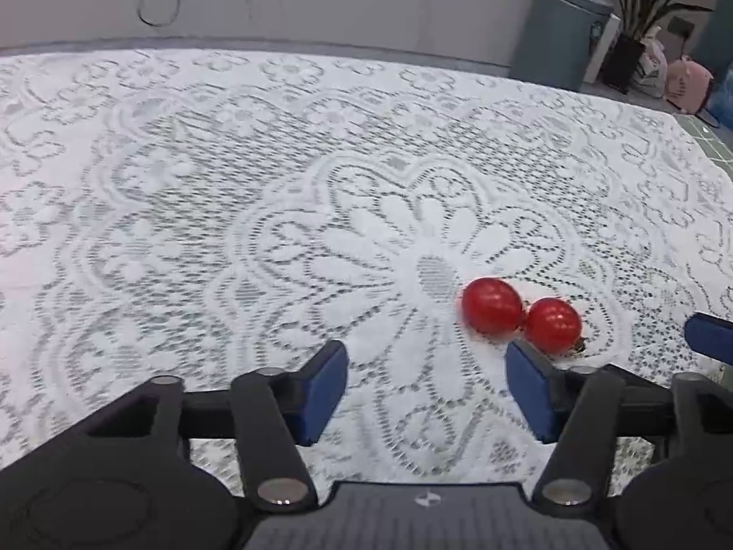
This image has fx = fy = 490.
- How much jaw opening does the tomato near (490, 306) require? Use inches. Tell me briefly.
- Probably around 1.3 in.
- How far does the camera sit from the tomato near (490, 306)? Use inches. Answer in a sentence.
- The depth is 10.0 in.
